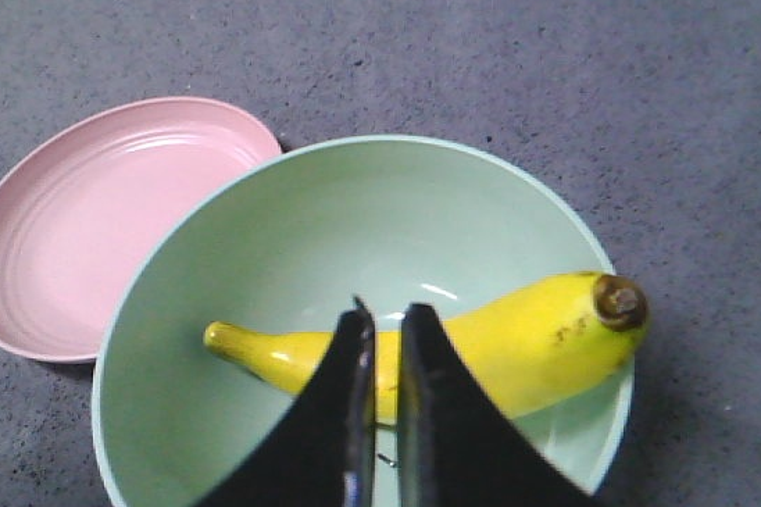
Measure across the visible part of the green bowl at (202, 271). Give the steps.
Actual size ≈ 18.7 cm
Opposite edges: (93, 409), (521, 171)
Size in the image = √((521 - 93)² + (409 - 171)²) = 490 px
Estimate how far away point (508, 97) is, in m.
0.468
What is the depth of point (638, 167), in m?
0.409
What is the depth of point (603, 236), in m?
0.379
